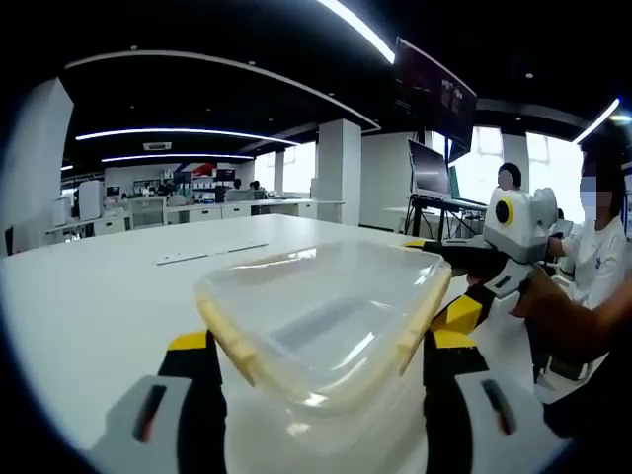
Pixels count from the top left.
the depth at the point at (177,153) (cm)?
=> It's about 482.0 cm away.
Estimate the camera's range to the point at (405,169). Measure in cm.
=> Around 450.9 cm.
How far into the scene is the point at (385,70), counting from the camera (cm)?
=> 230.8 cm or so.
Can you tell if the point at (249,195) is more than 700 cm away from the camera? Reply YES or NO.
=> NO
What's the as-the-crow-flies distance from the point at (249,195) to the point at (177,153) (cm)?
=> My estimate is 343.8 cm.
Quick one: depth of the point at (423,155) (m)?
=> Estimated at 0.797 m.
